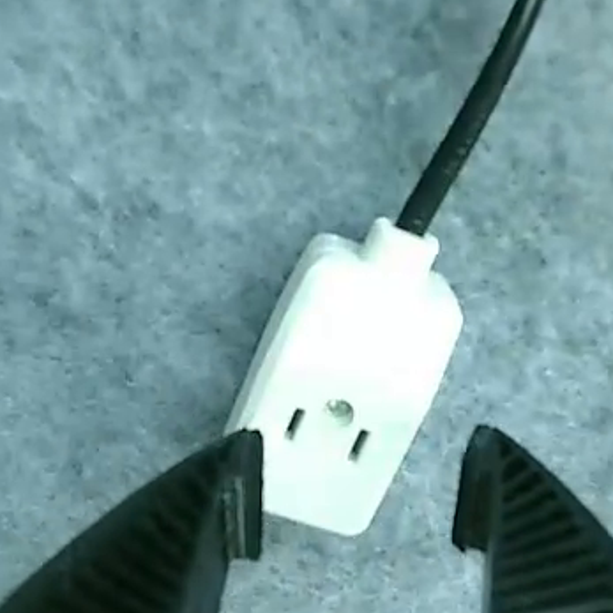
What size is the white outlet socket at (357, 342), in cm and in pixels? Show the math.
Real size ≈ 5.6 cm
Edges: (286, 519), (404, 229)
Size in pixels = √((404 − 286)² + (519 − 229)²) = 313 px
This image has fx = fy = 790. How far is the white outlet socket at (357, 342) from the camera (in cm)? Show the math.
Depth = focal length × real size / size in pixels = 790 × 5.6 / 313 = 14.1 cm
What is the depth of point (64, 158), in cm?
13.8
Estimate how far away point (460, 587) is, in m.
0.172
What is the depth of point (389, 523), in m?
0.166
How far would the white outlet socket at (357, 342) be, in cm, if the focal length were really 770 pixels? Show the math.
Depth = focal length × real size / size in pixels = 770 × 5.6 / 313 = 13.8 cm
